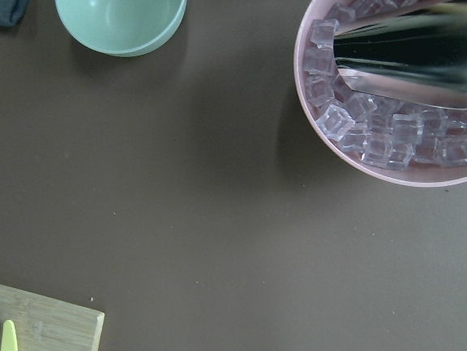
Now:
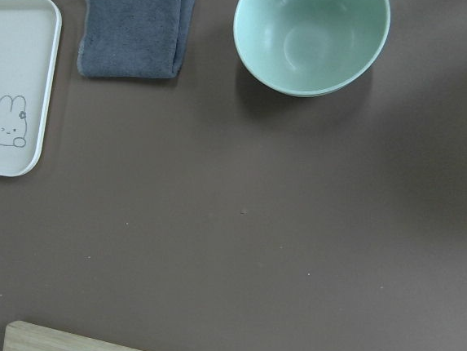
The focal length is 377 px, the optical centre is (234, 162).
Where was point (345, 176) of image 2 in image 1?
[156, 130]
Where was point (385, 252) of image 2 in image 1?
[180, 196]
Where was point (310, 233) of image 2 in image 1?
[122, 178]
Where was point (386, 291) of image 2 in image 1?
[177, 227]
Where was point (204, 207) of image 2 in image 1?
[33, 150]
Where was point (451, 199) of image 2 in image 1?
[235, 155]
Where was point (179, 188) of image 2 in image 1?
[11, 131]
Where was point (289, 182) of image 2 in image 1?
[109, 132]
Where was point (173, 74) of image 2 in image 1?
[11, 23]
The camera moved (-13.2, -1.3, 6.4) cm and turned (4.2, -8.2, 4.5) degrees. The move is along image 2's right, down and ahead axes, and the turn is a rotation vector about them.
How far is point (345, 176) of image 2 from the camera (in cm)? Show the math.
Same point in image 1: (156, 130)
Lens distortion: small
Corrected for the turn = (156, 130) rotated by (-4.2, 8.2, -4.5) degrees = (210, 162)
Parallax in x = 210 − 345 = -135 px
Pixels from centre = 210 − 234 = -24 px
Depth = (focal length × move right − pixels from centre × move ahead) ÷ parallax = (377 × (-13.2) − (-24) × 6.4) ÷ (-135) = (-4976.4 − (-153.6)) ÷ (-135) = -4822.8 ÷ (-135) = 35.7 cm
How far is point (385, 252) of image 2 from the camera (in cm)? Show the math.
Same point in image 1: (180, 196)
Lens distortion: small
Corrected for the turn = (180, 196) rotated by (-4.2, 8.2, -4.5) degrees = (238, 226)
Parallax in x = 238 − 385 = -147 px
Pixels from centre = 238 − 234 = 4 px
Depth = (focal length × move right − pixels from centre × move ahead) ÷ parallax = (377 × (-13.2) − 4 × 6.4) ÷ (-147) = (-4976.4 − 25.6) ÷ (-147) = -5002 ÷ (-147) = 34.0 cm
